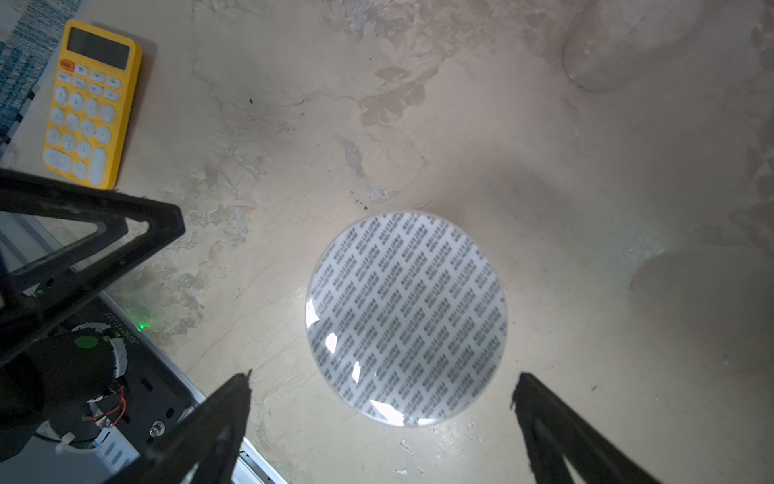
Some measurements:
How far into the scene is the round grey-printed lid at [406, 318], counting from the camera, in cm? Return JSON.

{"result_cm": 11.3}

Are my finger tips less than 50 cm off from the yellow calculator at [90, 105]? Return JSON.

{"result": true}

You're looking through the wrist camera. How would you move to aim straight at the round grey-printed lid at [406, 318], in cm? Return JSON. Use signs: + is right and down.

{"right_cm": 0.9, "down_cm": -1.0}

